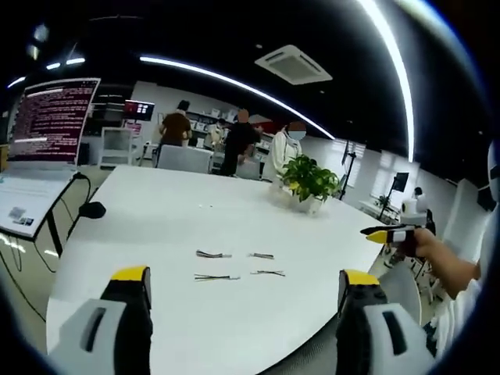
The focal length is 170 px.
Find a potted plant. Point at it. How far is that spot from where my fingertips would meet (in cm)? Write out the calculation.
Where the fingertips would meet: pixel (244, 258), depth ≈ 12.4 cm
Potted plant: pixel (311, 183), depth ≈ 88.2 cm
Ahead = object depth − fingertip depth = 88.2 − 12.4 = 75.8 cm
Right of the fingertips ≈ 36.1 cm
Down from the fingertips ≈ -11.5 cm
Straight-line distance = √(ahead² + right² + down²) = √(75.8² + 36.1² + (-11.5)²) = 84.7 cm
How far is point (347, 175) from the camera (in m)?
2.177
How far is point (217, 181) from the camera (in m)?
1.121
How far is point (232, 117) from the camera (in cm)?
560.1
